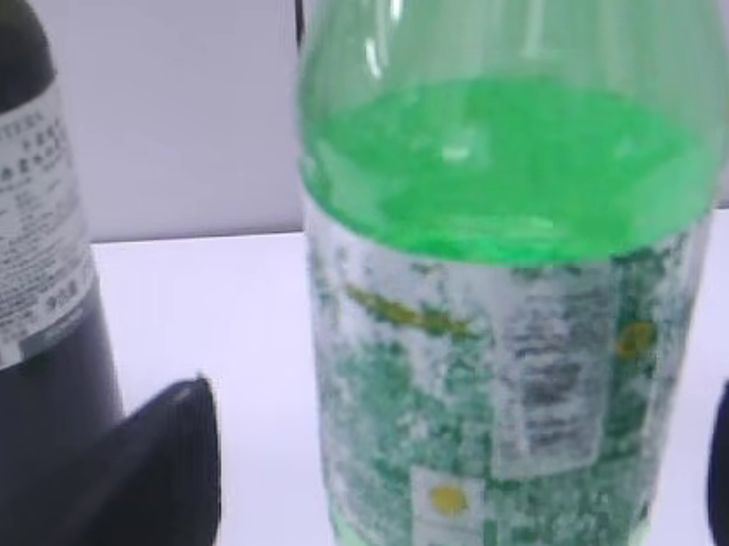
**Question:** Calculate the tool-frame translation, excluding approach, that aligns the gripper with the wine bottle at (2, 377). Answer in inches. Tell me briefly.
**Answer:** It's 4.2 inches left and 1.3 inches down.

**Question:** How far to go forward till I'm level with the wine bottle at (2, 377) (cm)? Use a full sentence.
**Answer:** Measured along the approach axis, the fingertips are short of the wine bottle at (2, 377) by 7.3 centimetres.

